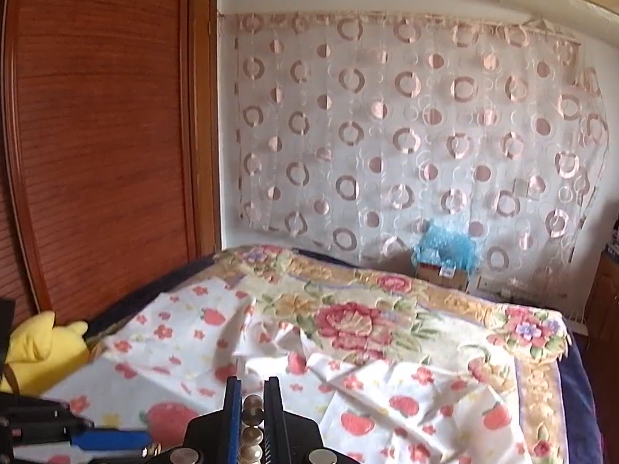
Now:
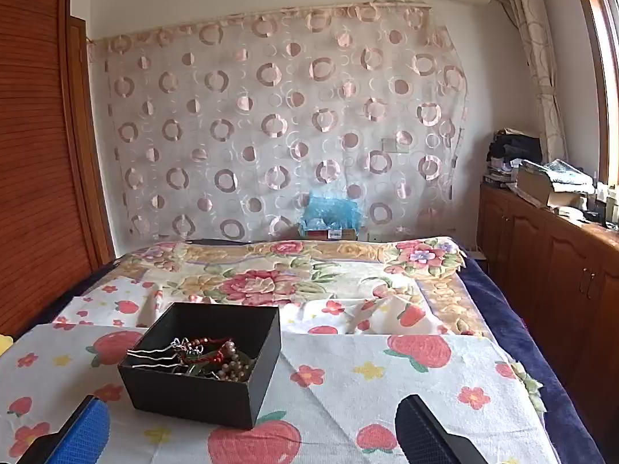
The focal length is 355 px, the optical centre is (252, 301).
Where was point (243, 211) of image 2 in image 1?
[359, 223]
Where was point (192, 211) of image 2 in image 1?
[307, 211]
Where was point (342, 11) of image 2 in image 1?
[490, 30]
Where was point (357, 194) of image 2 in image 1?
[478, 233]
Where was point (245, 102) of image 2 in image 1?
[379, 109]
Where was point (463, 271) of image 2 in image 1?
[563, 360]
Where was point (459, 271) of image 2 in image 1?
[560, 359]
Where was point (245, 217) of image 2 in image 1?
[360, 230]
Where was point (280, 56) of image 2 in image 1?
[422, 66]
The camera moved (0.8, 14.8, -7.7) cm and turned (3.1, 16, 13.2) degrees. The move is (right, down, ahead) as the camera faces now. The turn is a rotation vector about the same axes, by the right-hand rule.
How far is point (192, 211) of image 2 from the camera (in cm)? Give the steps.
Match in image 1: (307, 211)
Lens distortion: small
With the camera's turn undone = (307, 211) rotated by (-3.1, -16, -13.2) degrees = (188, 232)
Shift in y = 232 - 211 = 21 px
Pixels from centre = 232 - 301 = -69 px
Depth = (focal length × move down - pixels from centre × move ahead) / shift = (355 × 14.8 - (-69) × (-7.7)) / 21 = (5254 - 531.3) / 21 = 4722.7 / 21 = 224.9 cm
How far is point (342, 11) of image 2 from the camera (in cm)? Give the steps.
Match in image 1: (490, 30)
Lens distortion: too large to triangulate
Depth ≈ 149.5 cm
